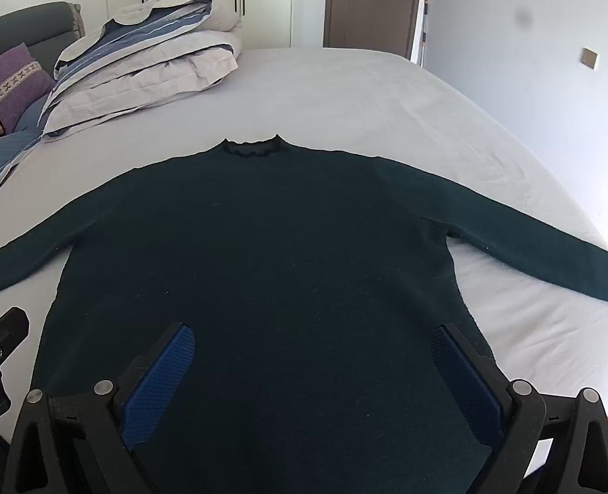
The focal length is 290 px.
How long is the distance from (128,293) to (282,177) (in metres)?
0.25

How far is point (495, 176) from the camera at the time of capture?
1.391ft

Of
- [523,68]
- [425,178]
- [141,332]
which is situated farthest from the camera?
[523,68]

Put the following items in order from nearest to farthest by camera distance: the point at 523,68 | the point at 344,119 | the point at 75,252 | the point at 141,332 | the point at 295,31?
1. the point at 141,332
2. the point at 75,252
3. the point at 344,119
4. the point at 523,68
5. the point at 295,31

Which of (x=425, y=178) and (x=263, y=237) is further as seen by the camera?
(x=425, y=178)

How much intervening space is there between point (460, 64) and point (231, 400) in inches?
90.76

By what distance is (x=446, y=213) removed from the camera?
344 mm

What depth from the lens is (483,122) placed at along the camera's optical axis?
0.58m

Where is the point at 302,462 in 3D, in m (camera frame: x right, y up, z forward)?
(-0.002, -0.162, 0.172)

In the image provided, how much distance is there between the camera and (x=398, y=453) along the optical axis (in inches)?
6.88

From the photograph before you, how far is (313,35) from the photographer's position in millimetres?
2019

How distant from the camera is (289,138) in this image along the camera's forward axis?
0.49 m

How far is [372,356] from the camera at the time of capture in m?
0.23

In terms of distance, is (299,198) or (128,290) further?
(299,198)

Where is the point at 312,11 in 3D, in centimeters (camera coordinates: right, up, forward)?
(5.3, 200.7, 185.0)

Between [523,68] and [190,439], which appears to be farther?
[523,68]

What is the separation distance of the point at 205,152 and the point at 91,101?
1.846 feet

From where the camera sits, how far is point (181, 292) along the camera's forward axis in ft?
0.89

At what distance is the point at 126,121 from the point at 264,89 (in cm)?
39.2

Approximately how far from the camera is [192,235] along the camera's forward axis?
32.2 cm

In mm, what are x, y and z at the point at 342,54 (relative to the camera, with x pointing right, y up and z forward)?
(166, 858, 1069)

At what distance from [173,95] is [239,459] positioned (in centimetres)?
82.2

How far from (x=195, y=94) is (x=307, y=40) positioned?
189.9 centimetres
